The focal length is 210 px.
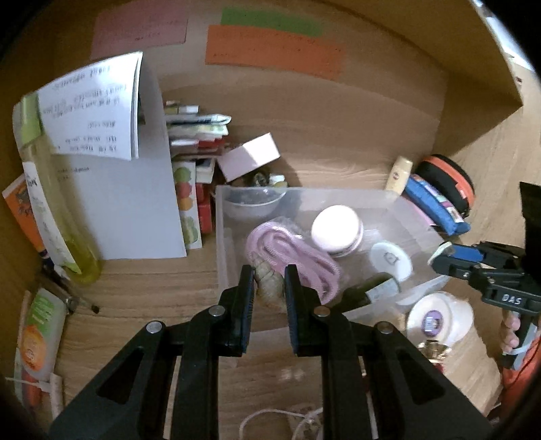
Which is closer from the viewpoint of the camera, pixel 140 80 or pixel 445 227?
pixel 140 80

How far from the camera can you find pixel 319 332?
71 mm

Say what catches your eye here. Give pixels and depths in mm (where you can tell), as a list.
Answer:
- yellow bottle (54, 210)
- white round lid (390, 259): 217 mm
- round pink case (336, 232): 228 mm
- clear plastic bin (304, 198)

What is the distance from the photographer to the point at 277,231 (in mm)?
242

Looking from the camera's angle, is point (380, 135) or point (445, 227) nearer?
point (445, 227)

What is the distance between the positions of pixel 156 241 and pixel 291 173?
240mm

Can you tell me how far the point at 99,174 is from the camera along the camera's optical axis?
0.483ft

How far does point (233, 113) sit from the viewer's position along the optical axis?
26.5 centimetres

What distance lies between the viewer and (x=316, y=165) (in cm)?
35.3

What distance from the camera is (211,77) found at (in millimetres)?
224

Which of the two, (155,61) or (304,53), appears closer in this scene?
(155,61)

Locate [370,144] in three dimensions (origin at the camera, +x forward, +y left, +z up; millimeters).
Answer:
(352, -191, 144)

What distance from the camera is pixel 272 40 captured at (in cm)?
20.8

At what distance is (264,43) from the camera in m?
0.21

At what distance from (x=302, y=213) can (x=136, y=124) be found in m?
0.21

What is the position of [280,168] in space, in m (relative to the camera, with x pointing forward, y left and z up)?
(0.338, -0.016, 0.085)

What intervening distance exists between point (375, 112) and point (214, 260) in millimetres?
363

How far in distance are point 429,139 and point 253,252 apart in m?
0.49
